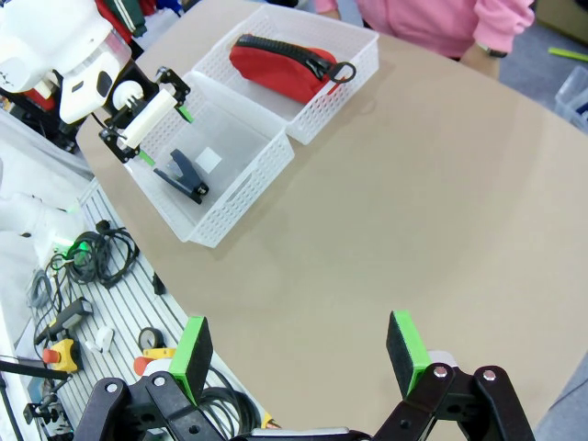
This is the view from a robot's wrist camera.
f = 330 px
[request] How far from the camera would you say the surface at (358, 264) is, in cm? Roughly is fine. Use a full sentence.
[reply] The surface at (358, 264) appears at a camera distance of 42 centimeters.
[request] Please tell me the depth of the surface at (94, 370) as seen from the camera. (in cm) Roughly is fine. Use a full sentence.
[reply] From the lens, the surface at (94, 370) is about 68 centimeters away.
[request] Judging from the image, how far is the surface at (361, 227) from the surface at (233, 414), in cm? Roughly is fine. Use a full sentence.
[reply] Going straight from the surface at (361, 227) to the surface at (233, 414) covers 39 centimeters.
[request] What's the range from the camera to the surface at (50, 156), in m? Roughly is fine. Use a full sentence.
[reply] The estimated depth of the surface at (50, 156) from the camera is 1.69 meters.
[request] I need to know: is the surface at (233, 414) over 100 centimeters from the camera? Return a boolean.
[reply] False
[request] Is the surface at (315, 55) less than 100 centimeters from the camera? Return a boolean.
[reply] True
